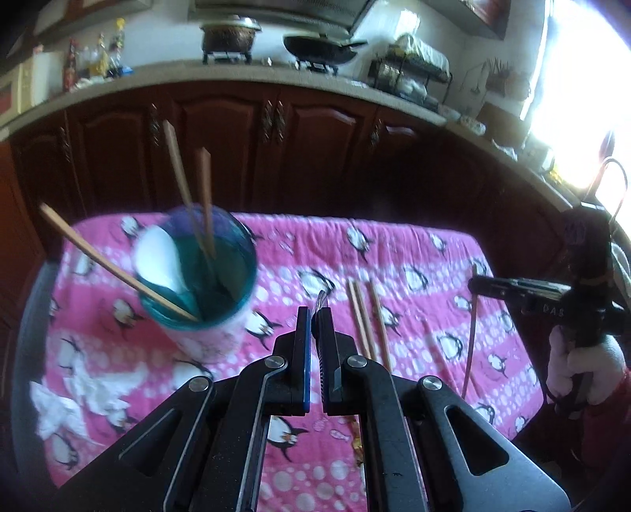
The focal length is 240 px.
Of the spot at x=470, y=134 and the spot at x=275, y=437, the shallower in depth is the spot at x=275, y=437.
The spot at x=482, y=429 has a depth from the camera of 4.2 centimeters.
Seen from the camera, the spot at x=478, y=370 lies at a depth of 30.2 centimeters.
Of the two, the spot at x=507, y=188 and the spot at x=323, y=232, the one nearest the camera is the spot at x=323, y=232.
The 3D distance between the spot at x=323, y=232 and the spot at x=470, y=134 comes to 92.3 centimeters.
